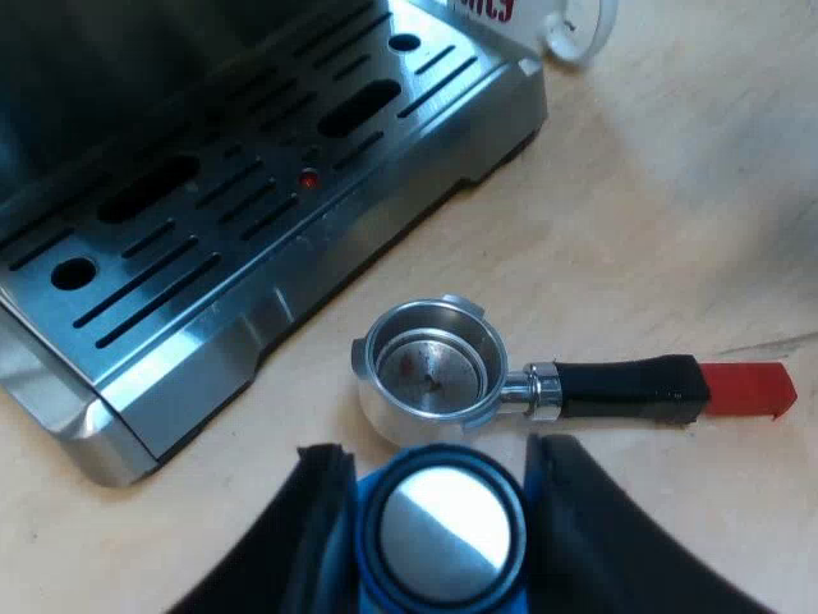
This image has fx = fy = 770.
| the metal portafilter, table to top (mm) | 68 |
